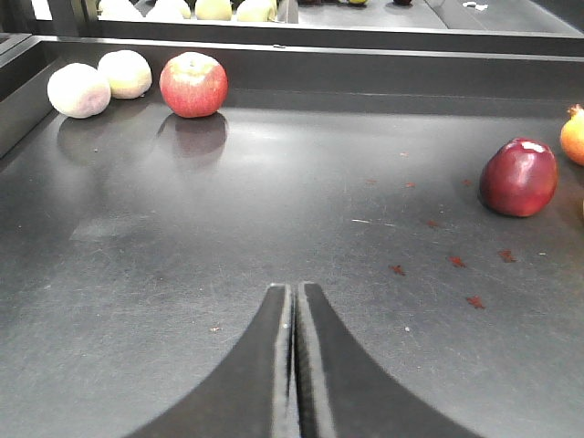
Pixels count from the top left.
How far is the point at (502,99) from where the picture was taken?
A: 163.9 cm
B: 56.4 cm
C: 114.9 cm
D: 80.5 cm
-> D
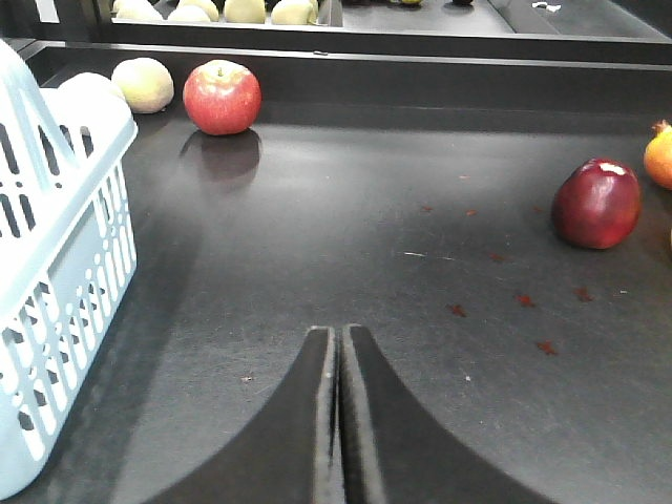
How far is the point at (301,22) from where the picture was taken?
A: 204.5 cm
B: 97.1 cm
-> B
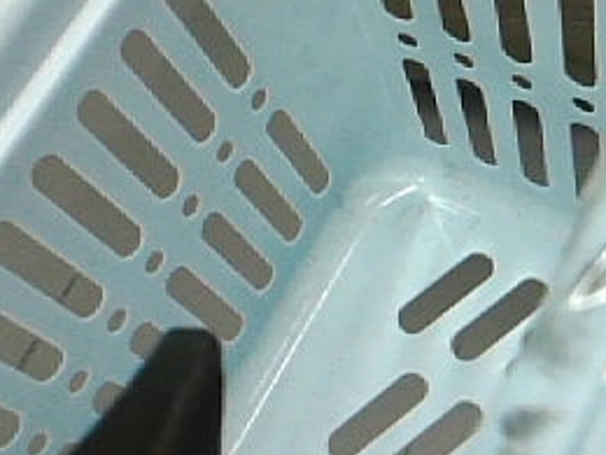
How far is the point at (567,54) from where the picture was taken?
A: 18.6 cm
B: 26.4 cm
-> B
